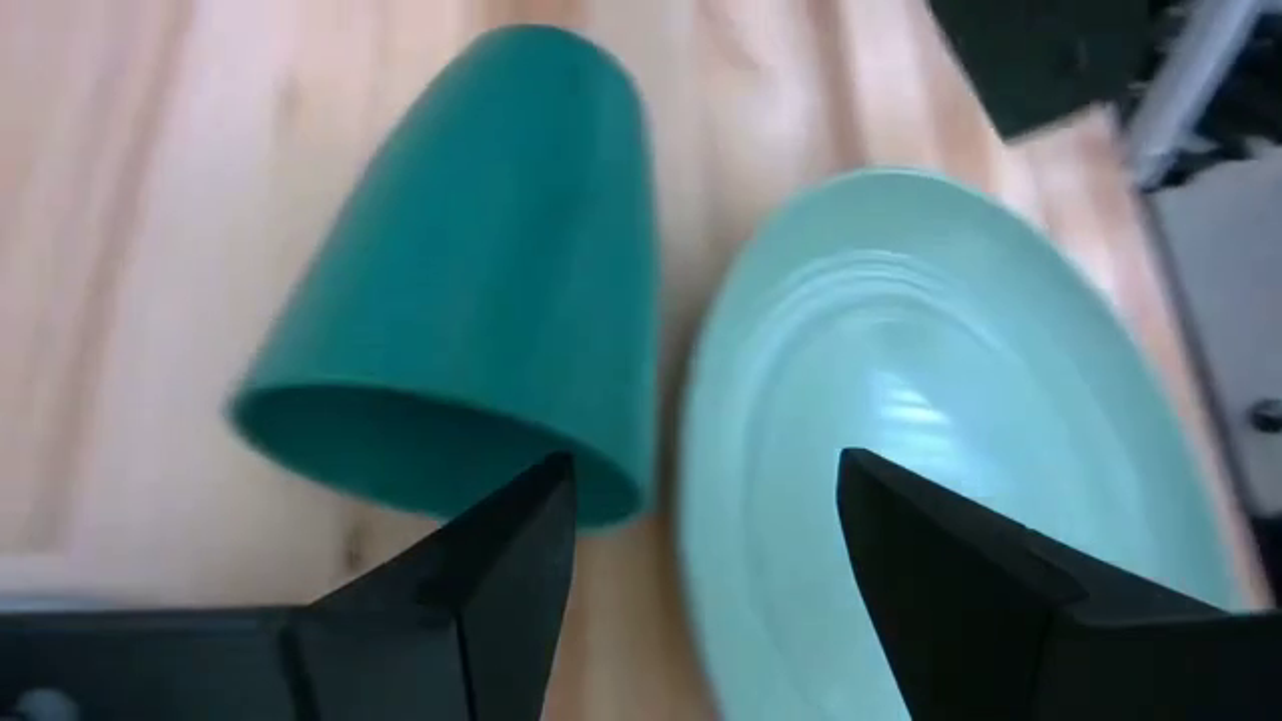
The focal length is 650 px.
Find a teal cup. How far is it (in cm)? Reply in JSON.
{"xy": [455, 361], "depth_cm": 9.8}
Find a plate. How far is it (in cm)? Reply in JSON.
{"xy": [914, 339], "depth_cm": 24.5}
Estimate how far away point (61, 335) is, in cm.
13.5
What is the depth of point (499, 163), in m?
0.122
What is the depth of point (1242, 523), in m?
0.335
